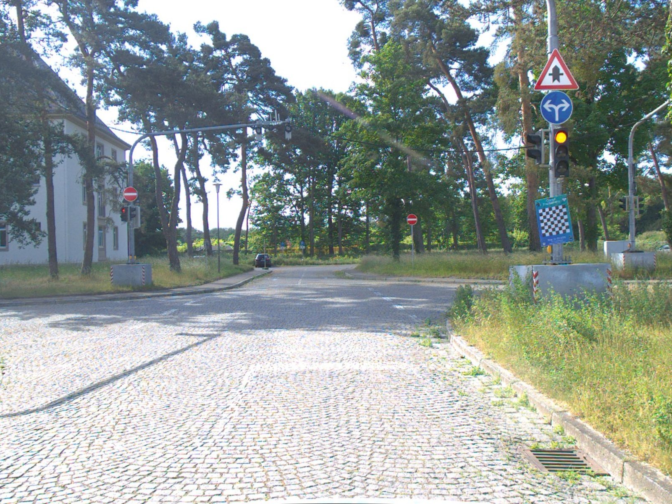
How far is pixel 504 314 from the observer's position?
32.0 feet

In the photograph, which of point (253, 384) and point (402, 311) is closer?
point (253, 384)

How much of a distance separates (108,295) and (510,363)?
21.4m

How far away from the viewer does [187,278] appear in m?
33.8

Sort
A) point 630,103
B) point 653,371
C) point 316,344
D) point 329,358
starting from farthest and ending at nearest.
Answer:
point 630,103 > point 316,344 > point 329,358 > point 653,371

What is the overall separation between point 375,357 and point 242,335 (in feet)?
11.8

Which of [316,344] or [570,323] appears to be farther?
[316,344]

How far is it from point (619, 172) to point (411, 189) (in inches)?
553

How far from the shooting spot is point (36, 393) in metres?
8.12

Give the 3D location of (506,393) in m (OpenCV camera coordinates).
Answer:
(1.88, 1.49, 7.52)

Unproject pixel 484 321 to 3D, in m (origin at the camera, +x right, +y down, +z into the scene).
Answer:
(2.21, 0.99, 10.09)

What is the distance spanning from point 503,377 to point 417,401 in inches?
61.0

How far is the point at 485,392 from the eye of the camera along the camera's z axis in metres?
7.68

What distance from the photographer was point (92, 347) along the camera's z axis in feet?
40.0

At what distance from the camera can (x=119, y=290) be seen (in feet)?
90.6

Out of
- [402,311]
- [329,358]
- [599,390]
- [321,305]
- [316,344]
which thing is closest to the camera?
[599,390]

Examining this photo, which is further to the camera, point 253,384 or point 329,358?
point 329,358

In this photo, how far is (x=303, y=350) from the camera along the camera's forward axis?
10506 mm

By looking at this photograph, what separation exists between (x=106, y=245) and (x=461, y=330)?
55212mm

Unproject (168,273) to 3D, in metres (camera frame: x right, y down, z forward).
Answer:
(-8.81, 1.08, 35.60)

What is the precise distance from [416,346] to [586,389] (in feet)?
15.7

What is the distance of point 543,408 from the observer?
6719 millimetres

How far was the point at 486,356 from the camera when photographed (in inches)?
361
